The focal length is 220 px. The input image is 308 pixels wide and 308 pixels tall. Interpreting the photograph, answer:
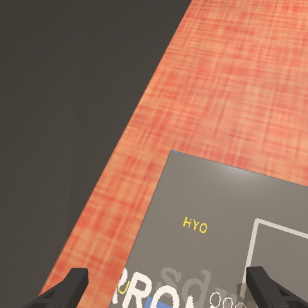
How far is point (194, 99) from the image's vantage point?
0.17m

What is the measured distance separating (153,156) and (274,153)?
0.08 meters

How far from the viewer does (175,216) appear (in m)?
0.11

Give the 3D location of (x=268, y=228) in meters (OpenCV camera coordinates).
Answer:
(0.052, 0.034, 0.098)

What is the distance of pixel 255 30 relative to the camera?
0.19 m

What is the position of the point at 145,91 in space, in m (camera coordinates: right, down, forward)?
(-0.006, -0.051, 0.181)

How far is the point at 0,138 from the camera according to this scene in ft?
3.71

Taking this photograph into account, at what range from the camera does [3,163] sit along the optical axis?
3.474 ft

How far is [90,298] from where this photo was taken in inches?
4.86

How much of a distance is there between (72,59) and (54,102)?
1.000 ft

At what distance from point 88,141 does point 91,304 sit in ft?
3.12

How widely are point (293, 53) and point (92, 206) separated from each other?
0.19m

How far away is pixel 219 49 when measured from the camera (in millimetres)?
188

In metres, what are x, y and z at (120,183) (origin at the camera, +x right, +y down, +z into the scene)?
(-0.022, 0.020, 0.150)

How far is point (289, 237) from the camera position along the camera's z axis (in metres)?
0.10

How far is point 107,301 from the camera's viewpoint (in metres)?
0.12
